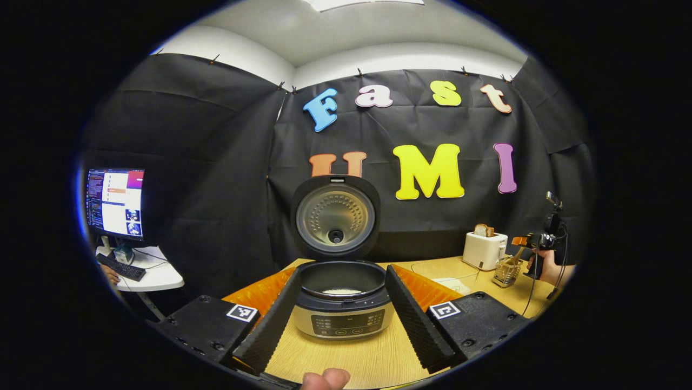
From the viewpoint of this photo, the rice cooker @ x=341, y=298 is 22.3 centimeters away.
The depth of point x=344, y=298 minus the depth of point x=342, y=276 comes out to -17.1 centimeters.
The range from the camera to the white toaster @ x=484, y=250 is 47.5 centimeters.
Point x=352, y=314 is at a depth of 19.2 centimeters.
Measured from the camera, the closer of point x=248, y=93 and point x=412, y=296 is point x=412, y=296.
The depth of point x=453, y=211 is 65.7 centimeters.
